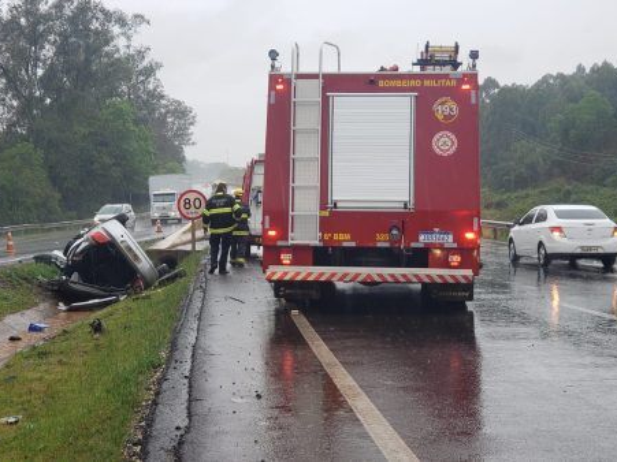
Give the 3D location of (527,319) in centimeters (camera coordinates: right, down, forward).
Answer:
(275, 111, 1123)

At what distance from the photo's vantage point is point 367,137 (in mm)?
11493

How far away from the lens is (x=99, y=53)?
219ft

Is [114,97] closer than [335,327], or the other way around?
[335,327]

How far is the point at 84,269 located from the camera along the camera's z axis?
18.5m

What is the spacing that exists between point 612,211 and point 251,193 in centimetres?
3513

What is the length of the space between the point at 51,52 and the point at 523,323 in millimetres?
59739

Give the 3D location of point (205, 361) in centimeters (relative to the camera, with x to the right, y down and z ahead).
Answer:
(-96, 123, 833)

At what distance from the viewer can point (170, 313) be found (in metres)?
12.3

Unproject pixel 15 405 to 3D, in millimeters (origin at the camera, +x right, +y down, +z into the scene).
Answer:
(-2710, 1615, 8176)

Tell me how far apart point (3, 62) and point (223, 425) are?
2402 inches

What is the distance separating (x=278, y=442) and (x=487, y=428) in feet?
4.58

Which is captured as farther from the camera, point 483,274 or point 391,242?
point 483,274

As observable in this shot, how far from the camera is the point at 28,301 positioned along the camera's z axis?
57.9 feet

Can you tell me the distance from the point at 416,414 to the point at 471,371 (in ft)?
5.83

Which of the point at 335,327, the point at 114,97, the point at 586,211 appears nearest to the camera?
the point at 335,327

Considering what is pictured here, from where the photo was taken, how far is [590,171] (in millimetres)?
76038

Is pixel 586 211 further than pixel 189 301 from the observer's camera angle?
Yes

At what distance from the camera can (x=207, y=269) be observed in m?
18.2

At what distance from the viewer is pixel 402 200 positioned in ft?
37.3

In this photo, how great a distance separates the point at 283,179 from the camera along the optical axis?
11.4m

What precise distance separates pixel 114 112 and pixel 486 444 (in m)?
67.6

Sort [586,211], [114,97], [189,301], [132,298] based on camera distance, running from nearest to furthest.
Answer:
1. [189,301]
2. [132,298]
3. [586,211]
4. [114,97]
